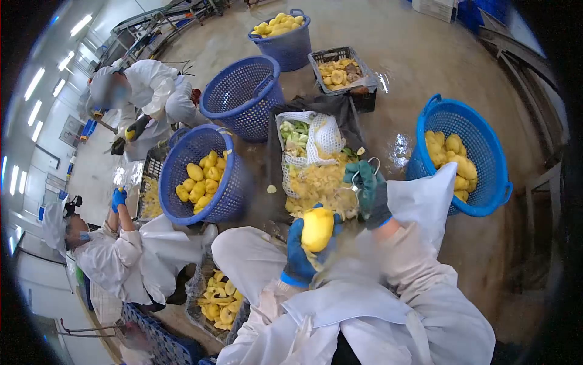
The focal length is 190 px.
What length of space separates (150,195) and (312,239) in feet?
3.371

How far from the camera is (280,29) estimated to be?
0.870 meters

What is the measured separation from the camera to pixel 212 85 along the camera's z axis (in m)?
0.869

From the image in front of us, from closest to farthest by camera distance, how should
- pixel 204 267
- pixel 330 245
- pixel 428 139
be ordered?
1. pixel 330 245
2. pixel 428 139
3. pixel 204 267

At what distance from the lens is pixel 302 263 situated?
36.5 centimetres

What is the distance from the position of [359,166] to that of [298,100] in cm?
45.9

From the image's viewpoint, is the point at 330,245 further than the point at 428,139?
No

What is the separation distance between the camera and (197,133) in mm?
802

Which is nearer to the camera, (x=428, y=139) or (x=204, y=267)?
(x=428, y=139)

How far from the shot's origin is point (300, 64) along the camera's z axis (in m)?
1.106

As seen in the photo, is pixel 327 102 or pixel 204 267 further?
pixel 204 267

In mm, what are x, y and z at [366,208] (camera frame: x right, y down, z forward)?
(154, 45, 360)

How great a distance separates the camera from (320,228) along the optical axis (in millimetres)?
368

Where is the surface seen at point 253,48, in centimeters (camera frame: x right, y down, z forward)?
(-43.0, -158.1, 169.2)

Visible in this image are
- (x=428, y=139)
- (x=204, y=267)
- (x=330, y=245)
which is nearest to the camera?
(x=330, y=245)

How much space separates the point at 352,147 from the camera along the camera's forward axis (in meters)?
0.647

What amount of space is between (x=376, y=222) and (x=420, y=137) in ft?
1.167

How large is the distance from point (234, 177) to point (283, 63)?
89.9 centimetres

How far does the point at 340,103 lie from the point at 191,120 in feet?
2.600

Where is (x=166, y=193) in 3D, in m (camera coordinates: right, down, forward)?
(-0.596, 0.033, 0.747)

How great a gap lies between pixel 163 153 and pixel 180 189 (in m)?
0.353

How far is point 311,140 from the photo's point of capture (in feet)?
2.250

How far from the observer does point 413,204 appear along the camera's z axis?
36.5 centimetres
